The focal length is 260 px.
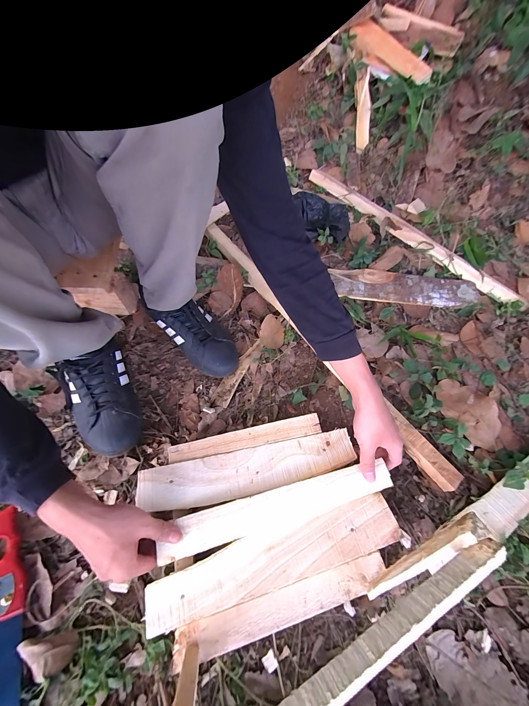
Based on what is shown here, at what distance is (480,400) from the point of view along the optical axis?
0.491 m

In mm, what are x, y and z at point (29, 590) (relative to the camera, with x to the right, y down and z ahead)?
(-312, 315, 344)

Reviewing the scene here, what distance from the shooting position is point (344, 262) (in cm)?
69.9

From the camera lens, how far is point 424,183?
31.57 inches

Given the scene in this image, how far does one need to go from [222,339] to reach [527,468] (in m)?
0.558

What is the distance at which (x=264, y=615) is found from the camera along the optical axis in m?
0.324

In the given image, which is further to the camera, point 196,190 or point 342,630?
point 342,630

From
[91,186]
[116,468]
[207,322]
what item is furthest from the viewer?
[207,322]

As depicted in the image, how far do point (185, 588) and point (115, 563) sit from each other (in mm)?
99

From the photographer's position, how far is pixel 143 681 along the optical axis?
314 mm

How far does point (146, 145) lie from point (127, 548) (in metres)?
0.401

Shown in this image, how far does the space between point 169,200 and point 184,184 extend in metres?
0.027

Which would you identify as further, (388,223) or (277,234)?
(388,223)

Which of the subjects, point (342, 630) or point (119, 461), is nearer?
point (342, 630)

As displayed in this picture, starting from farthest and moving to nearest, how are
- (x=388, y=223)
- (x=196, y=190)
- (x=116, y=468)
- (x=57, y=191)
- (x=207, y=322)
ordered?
(x=388, y=223), (x=207, y=322), (x=116, y=468), (x=57, y=191), (x=196, y=190)

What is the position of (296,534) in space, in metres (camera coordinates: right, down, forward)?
(0.045, 0.255, 0.365)

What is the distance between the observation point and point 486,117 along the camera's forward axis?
785 mm

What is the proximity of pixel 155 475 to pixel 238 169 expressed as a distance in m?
0.431

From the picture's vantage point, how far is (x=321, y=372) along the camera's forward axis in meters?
0.554

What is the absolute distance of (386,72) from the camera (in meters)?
0.800

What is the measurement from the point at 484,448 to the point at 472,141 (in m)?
0.935

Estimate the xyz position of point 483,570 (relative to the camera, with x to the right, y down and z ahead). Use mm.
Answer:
(155, 155, 184)

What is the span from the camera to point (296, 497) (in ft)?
1.259
